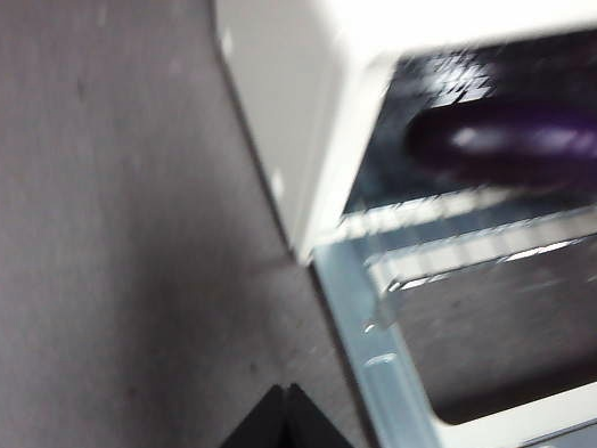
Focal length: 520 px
Must the jaws be moved left so they line up with the oven at column 481, row 282? Yes or no?
=> No.
Must the jaws be moved left so they line up with the purple eggplant at column 509, row 143? Yes or no?
=> No.
Ignoring left-right and up-down, how far ahead of the fingers along the tool axis is the purple eggplant at column 509, row 143? In mm, please.
=> ~167 mm.
How far ahead of the fingertips, along the gripper's axis, is the oven at column 481, row 282? In mm, please.
=> ~243 mm.
How big a vertical shift, in the end effector's frame, aims the gripper at the purple eggplant at column 509, row 143? In mm, please.
=> Up 41 mm.
